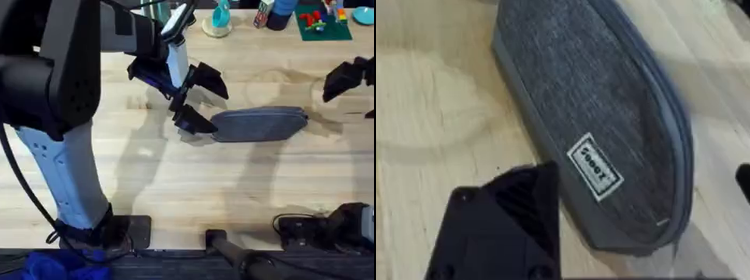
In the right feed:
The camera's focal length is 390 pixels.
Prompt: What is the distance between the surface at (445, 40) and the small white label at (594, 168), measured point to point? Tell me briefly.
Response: It comes to 18.7 centimeters.

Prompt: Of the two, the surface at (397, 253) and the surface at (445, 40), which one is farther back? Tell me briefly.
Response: the surface at (445, 40)

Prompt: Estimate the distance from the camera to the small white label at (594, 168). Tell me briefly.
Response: Close to 22.7 centimeters.

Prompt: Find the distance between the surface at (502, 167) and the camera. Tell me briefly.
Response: I'd say 26.9 centimeters.

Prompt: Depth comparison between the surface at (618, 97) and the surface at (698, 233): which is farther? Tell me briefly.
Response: The farther one is the surface at (698, 233).

